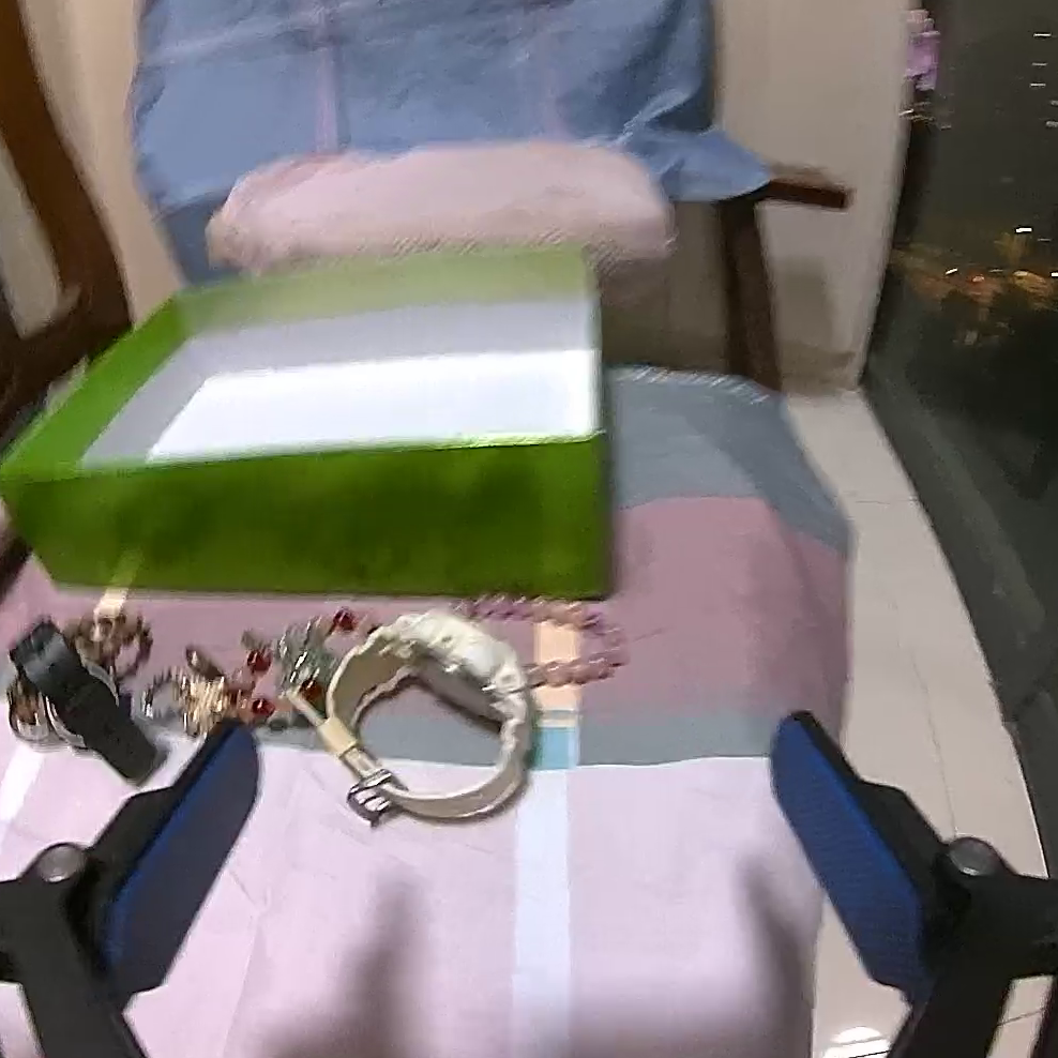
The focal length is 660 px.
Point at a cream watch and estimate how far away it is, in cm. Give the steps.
Location: (450, 653)
Edge pixels: (376, 629), (481, 815)
Size in pixels = sqrt((481 - 376)**2 + (815 - 629)**2) = 214 px
Physical size ~ 6.6 cm
Distance from the camera = focal length * physical size / size in pixels = 660 * 6.6 / 214 = 20.4 cm
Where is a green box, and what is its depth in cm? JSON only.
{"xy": [354, 425], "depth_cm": 35.3}
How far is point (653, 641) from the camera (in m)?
0.23
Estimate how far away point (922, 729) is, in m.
0.64
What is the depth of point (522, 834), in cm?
18.1
